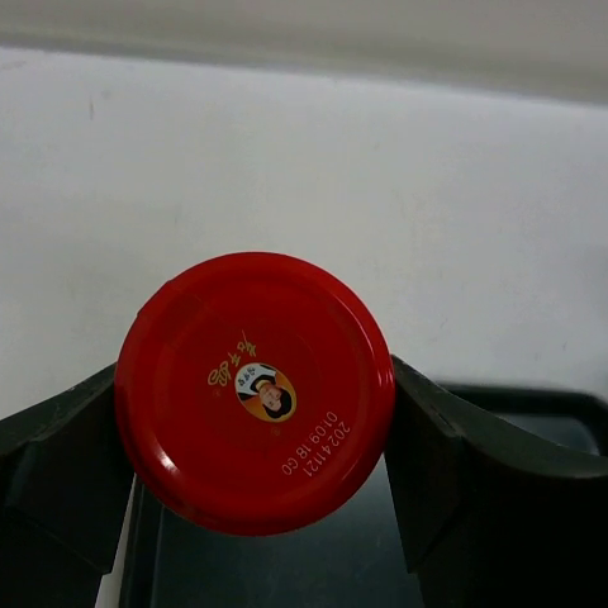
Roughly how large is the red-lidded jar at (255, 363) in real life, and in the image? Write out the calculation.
Physical size ~ 6.5 cm
Edges: (255, 253), (255, 535)
Size in the image = 535 - 253 = 282 px
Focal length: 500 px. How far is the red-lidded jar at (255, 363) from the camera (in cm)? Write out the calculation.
Distance = focal length * physical size / size in the image = 500 * 6.5 / 282 = 11.5 cm
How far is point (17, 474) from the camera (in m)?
0.076
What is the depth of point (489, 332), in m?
0.390
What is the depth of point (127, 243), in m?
0.381
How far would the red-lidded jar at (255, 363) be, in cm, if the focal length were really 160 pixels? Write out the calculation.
Distance = focal length * physical size / size in the image = 160 * 6.5 / 282 = 3.7 cm
